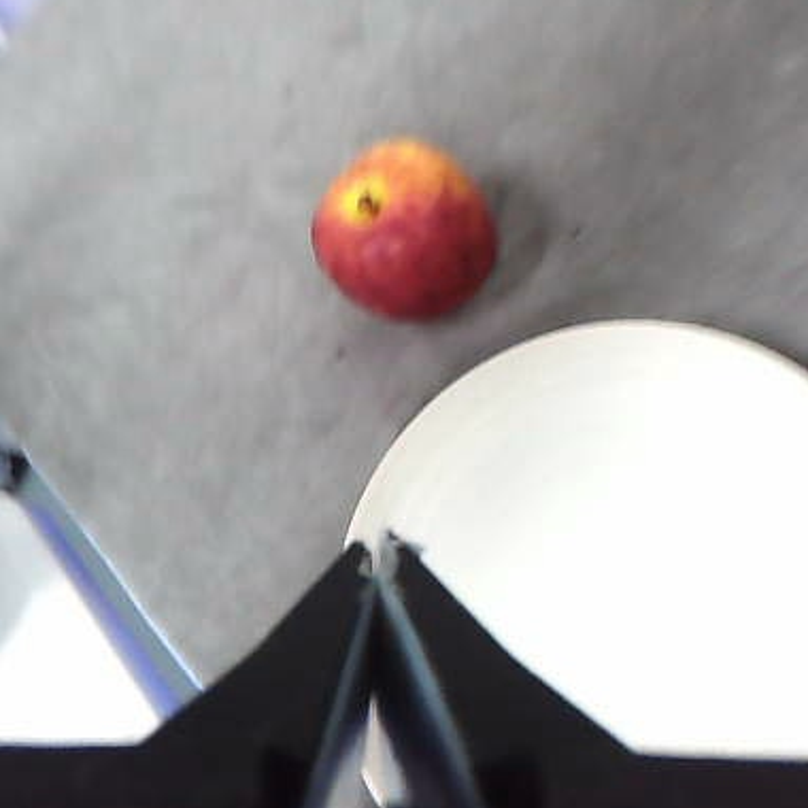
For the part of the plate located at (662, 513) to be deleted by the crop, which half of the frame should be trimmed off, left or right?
Right
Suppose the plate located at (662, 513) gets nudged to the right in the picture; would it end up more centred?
No
